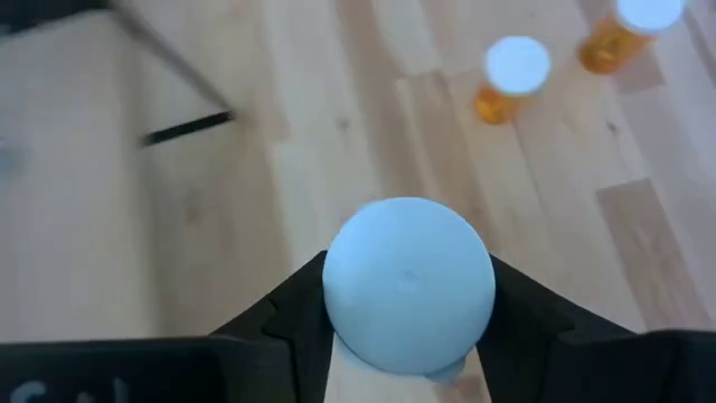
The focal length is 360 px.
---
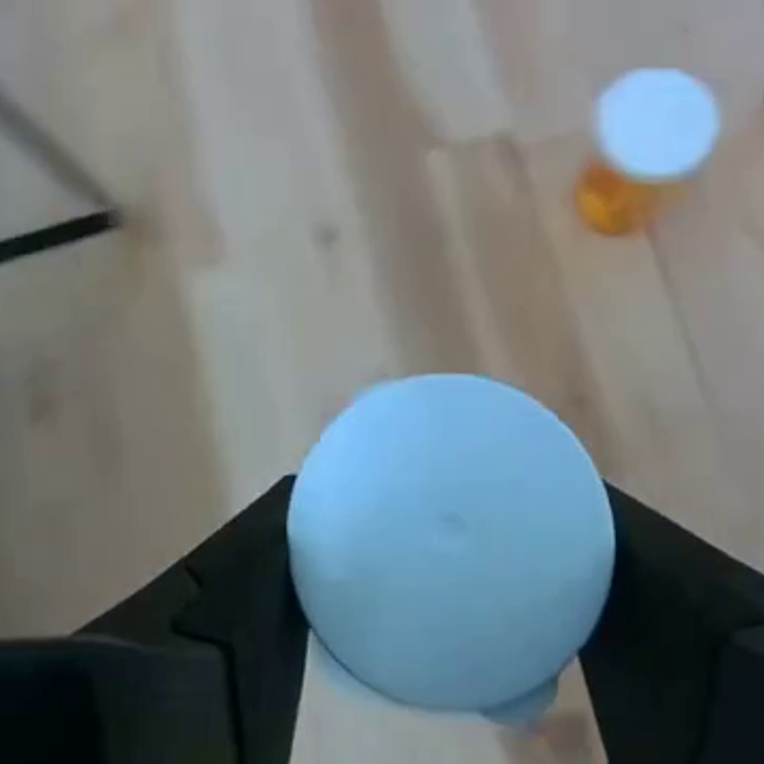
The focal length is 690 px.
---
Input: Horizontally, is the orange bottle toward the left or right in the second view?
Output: right
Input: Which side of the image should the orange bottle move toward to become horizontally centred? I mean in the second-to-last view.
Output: left
